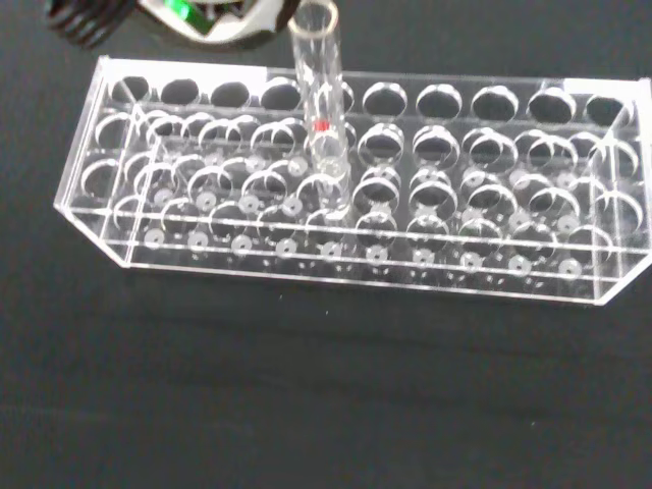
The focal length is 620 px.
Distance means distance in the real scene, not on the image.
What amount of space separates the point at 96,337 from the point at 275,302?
0.305 ft

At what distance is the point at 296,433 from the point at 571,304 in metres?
0.148

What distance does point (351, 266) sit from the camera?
0.324m

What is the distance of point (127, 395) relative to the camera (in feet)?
1.010

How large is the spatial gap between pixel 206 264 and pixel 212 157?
0.057 metres

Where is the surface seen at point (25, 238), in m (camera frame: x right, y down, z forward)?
(-0.166, -0.004, 0.345)

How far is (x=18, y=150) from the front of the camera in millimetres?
368

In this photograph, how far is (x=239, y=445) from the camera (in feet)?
0.967

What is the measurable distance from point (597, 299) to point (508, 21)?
0.179 m

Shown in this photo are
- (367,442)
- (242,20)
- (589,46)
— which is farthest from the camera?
(589,46)

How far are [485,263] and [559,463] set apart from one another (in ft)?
0.322

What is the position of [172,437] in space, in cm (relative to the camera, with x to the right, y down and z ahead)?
(-7.4, 9.2, 29.8)

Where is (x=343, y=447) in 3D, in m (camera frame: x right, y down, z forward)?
(0.007, 0.094, 0.291)

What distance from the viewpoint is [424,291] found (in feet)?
1.041

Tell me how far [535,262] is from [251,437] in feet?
0.537

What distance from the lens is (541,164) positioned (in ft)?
1.042

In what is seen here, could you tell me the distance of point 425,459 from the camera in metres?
0.287

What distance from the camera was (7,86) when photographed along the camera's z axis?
38.7 cm

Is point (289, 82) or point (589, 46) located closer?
point (289, 82)

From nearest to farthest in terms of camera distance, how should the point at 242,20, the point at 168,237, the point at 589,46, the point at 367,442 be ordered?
the point at 242,20 → the point at 367,442 → the point at 168,237 → the point at 589,46

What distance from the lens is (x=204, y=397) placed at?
1.000ft

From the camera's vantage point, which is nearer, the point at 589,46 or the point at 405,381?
the point at 405,381
